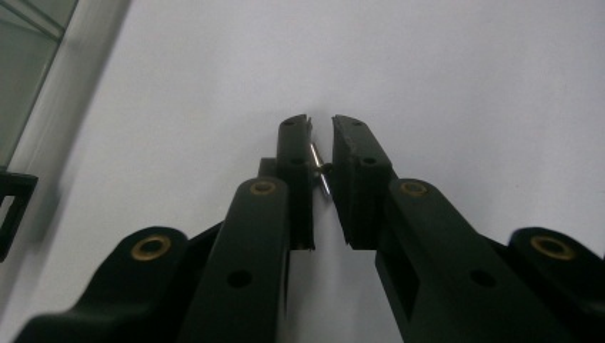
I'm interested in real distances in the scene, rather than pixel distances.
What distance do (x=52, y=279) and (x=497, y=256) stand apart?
128 mm

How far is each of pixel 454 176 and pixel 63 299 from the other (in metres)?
0.140

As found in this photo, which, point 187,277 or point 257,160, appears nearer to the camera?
point 187,277

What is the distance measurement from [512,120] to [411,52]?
1.83 inches

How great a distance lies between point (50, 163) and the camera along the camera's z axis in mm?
103

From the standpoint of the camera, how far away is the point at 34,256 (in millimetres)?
101

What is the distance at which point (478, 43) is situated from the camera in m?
0.118

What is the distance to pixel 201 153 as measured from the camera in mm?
107

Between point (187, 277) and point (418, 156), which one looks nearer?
point (187, 277)

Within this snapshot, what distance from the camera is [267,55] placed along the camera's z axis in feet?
0.367

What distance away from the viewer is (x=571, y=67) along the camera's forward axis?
120 millimetres

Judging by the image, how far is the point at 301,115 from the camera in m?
0.110

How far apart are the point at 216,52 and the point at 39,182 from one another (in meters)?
0.074

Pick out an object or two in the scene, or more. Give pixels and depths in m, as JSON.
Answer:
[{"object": "box", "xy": [20, 79], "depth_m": 0.094}, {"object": "white table sheet", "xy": [443, 79], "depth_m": 0.116}, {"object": "small thin metal pin", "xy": [320, 167], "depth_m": 0.101}]

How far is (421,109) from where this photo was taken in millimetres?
114

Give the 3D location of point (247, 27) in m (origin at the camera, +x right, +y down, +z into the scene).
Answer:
(-0.020, -0.052, 0.112)

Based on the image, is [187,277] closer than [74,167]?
Yes

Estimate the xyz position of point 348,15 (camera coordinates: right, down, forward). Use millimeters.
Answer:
(17, -59, 115)
